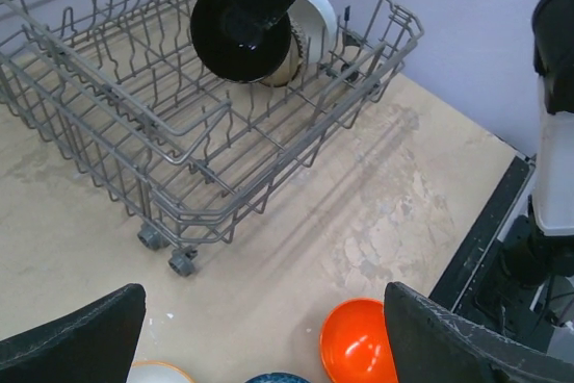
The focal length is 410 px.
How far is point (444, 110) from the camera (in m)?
0.76
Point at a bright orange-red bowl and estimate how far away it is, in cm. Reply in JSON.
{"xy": [356, 351], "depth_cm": 46.6}
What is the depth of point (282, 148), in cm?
62.1
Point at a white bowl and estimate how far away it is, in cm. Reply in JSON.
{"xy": [312, 9], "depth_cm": 59.5}
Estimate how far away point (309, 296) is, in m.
0.52
